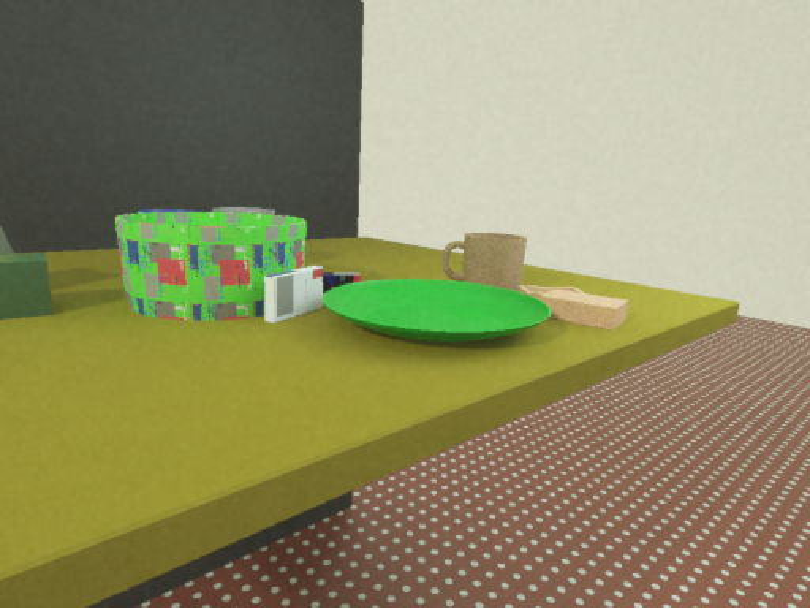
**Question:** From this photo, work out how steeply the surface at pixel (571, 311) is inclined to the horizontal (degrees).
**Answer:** 89°

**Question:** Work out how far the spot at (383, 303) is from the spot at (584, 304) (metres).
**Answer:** 0.218 m

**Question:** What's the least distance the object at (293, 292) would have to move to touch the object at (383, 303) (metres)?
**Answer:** 0.015 m

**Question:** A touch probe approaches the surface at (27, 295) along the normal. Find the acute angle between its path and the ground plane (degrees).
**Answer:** 0°

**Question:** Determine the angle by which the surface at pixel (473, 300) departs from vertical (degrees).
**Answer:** 67°

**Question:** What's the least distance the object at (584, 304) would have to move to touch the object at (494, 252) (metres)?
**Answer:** 0.072 m

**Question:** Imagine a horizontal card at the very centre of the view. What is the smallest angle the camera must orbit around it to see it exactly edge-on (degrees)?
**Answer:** 13°

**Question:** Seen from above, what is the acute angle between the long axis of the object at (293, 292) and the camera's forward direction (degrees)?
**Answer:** 26°

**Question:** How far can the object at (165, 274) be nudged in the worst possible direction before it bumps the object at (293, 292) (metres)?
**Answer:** 0.009 m

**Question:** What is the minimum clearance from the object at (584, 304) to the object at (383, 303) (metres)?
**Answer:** 0.014 m

